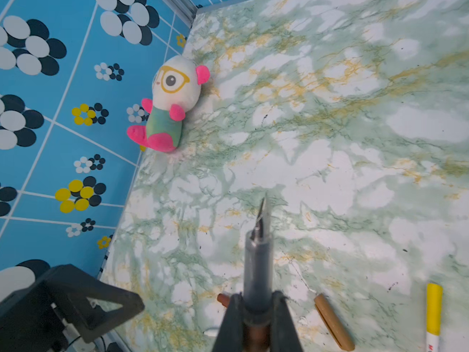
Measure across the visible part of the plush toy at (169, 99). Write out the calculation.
Actual span ≈ 18.5 cm
Edges: (148, 147), (188, 60)
Span in the image = √((188 − 148)² + (147 − 60)²) = 96 px
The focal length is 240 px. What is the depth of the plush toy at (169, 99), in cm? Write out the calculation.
Depth = focal length × actual span ÷ span in the image = 240 × 18.5 ÷ 96 = 46.2 cm
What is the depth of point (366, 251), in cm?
27.7
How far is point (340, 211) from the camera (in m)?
0.30
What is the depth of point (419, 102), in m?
0.29
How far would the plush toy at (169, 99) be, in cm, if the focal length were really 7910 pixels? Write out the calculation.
Depth = focal length × actual span ÷ span in the image = 7910 × 18.5 ÷ 96 = 1524.3 cm
